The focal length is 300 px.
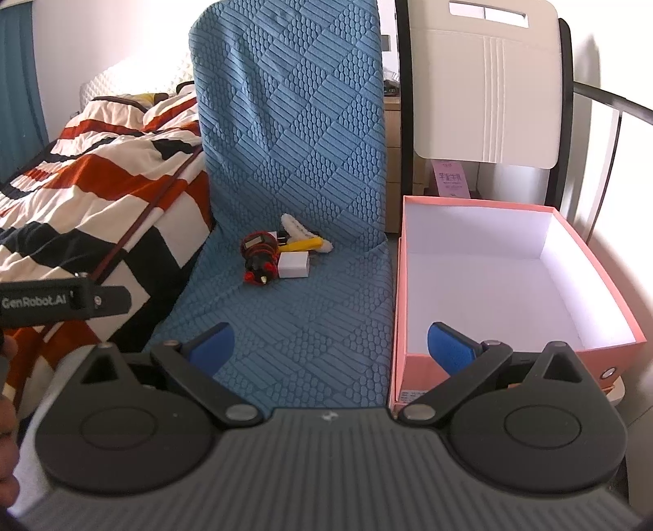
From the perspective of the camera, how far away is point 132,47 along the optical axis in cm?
124.8

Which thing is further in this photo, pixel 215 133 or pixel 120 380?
pixel 215 133

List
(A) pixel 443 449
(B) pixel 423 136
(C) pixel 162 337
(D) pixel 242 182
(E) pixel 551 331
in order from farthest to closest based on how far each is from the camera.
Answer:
(D) pixel 242 182 → (B) pixel 423 136 → (C) pixel 162 337 → (E) pixel 551 331 → (A) pixel 443 449

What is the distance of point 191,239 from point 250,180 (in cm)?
17.1

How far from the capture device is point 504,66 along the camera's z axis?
0.389 metres

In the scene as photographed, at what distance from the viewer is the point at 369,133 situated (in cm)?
49.2

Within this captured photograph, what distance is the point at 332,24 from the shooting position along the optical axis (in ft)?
1.331

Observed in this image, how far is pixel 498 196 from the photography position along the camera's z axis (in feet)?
3.854

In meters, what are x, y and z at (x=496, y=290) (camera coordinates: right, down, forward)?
(0.287, 0.070, 0.464)

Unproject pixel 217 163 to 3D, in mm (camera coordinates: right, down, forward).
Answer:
(-233, -176, 561)

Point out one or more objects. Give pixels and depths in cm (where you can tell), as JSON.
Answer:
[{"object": "yellow stick", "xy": [299, 245], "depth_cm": 56.4}, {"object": "pink box", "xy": [402, 294]}, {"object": "white block", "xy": [293, 266], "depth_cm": 53.1}, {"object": "red-and-black gadget", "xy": [257, 255], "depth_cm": 52.2}]

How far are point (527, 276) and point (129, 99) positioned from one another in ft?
5.494

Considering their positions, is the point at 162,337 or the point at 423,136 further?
the point at 423,136

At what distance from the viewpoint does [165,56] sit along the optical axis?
1.267m

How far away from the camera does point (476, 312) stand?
1.419 feet

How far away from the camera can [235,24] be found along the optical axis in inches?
16.57

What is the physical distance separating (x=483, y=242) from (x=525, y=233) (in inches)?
3.67

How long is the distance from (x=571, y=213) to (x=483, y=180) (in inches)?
37.90
